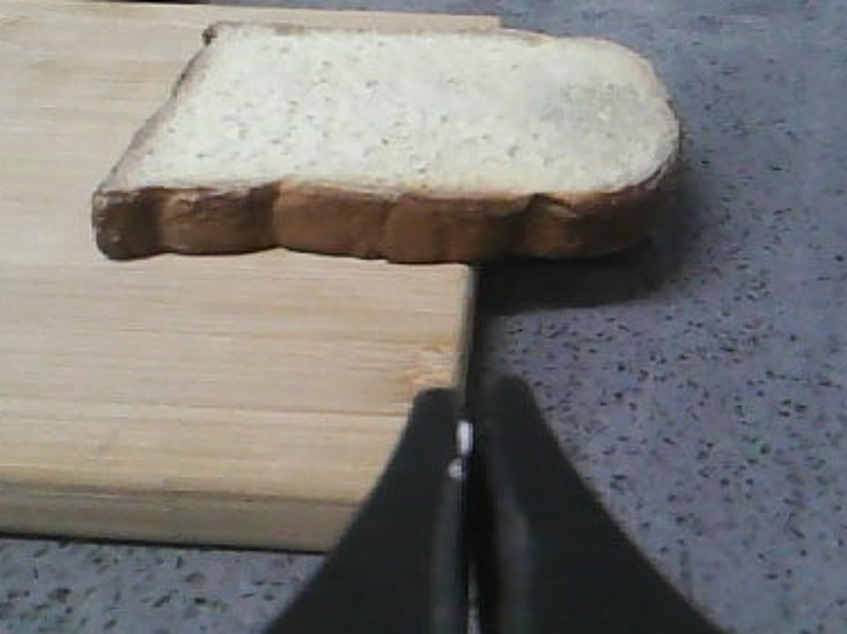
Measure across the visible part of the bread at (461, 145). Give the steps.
True size ≈ 13.4 cm
Endpoints: (134, 140), (680, 149)
Apparent size = √((680 - 134)² + (149 - 140)²) = 546 px
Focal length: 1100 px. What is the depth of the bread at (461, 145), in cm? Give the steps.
Distance = focal length × true size / apparent size = 1100 × 13.4 / 546 = 27.0 cm
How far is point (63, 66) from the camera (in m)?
0.353
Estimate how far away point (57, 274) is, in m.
0.249
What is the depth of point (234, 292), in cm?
24.3
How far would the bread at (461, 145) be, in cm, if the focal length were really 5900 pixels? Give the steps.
Distance = focal length × true size / apparent size = 5900 × 13.4 / 546 = 144.8 cm
